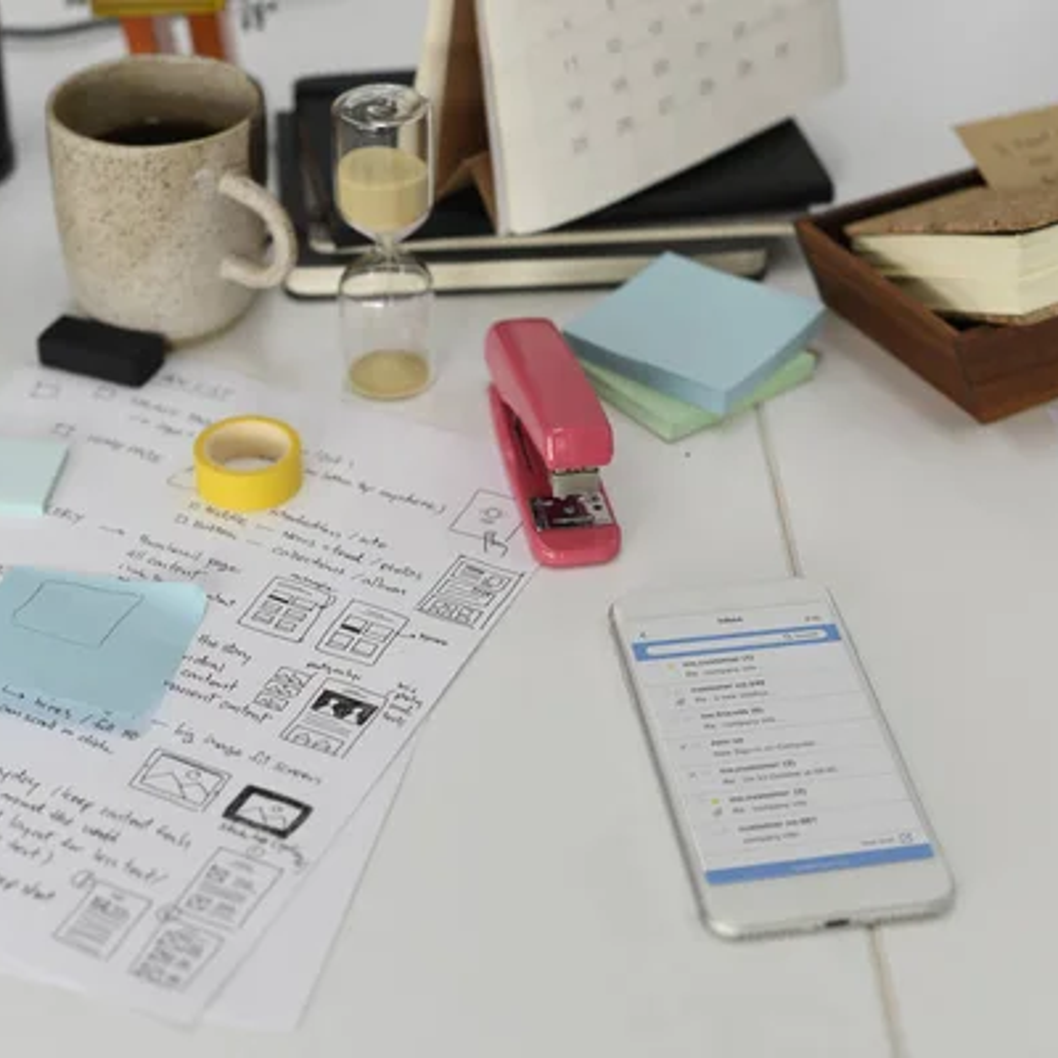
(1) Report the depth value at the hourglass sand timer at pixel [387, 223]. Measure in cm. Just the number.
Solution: 89.4
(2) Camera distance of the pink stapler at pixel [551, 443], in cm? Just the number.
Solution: 83.8
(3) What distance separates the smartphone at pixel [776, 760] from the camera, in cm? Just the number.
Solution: 78.4
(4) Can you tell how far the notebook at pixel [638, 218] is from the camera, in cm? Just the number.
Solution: 96.9
